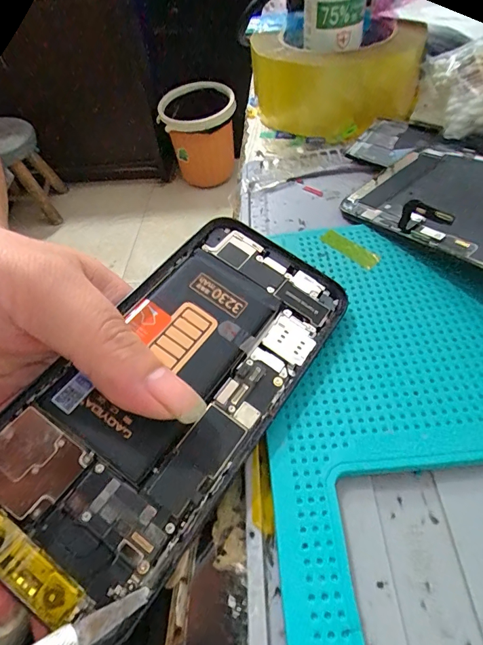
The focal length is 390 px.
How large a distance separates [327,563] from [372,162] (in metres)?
0.212

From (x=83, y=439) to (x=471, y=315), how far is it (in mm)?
154

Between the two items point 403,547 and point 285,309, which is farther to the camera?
point 285,309

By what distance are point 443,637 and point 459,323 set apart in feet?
0.343

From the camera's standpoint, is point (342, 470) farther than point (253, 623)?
Yes

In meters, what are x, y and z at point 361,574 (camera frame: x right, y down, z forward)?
(0.035, 0.074, 0.115)

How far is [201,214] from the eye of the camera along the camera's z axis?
159.4cm

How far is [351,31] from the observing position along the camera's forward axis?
0.259 meters

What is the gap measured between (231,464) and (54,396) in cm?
6.3

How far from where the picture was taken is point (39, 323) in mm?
121

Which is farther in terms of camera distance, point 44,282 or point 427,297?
point 427,297

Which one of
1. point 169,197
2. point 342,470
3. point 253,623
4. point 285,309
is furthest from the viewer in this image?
point 169,197

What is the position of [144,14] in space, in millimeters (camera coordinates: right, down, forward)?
(-298, -948, 1208)

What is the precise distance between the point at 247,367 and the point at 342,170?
0.155 meters

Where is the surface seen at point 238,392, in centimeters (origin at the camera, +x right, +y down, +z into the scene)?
(-0.1, 2.5, 13.9)

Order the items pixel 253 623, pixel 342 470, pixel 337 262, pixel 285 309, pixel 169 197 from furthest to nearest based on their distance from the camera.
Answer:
pixel 169 197 > pixel 337 262 > pixel 285 309 > pixel 342 470 > pixel 253 623

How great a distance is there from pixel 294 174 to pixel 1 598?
9.41 inches

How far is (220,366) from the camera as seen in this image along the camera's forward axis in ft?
0.470

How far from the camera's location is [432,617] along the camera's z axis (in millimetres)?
109

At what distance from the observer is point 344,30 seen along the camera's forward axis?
260 millimetres

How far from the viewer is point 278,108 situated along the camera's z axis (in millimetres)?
284

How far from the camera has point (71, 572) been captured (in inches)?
4.39

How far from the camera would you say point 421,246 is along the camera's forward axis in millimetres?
178
